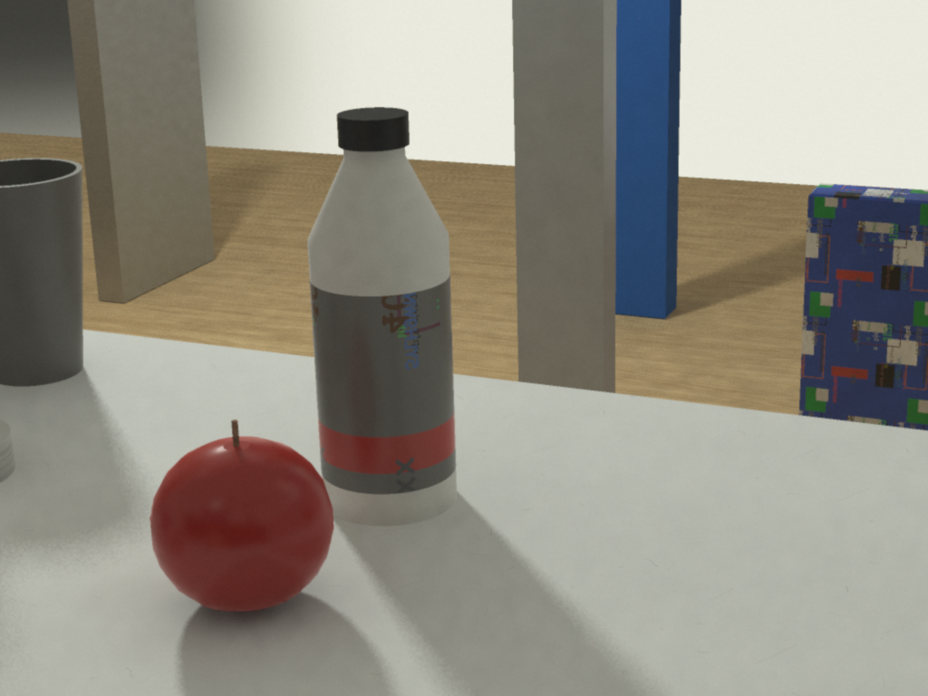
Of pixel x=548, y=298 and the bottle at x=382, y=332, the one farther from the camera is pixel x=548, y=298.
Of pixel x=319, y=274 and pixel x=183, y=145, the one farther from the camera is pixel x=183, y=145.
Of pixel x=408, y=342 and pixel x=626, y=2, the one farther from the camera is pixel x=626, y=2.
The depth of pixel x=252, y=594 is 0.600 meters.
